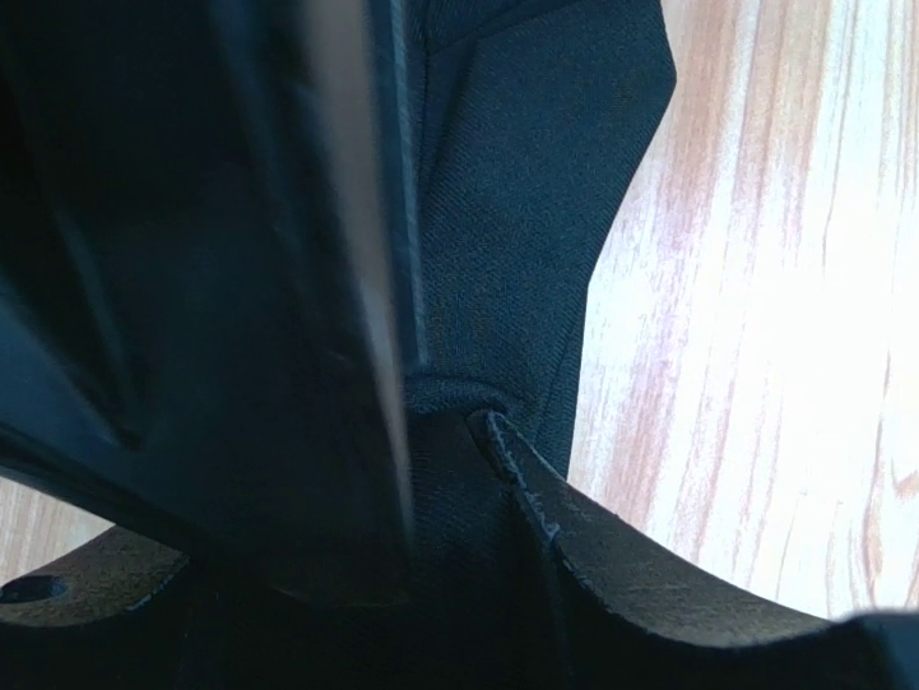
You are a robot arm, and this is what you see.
Input: L/R offset to the black cloth at (456, 439) from the tips?
Output: 14 millimetres right.
Input: Find the depth of the black cloth at (456, 439).
Output: 145 millimetres.
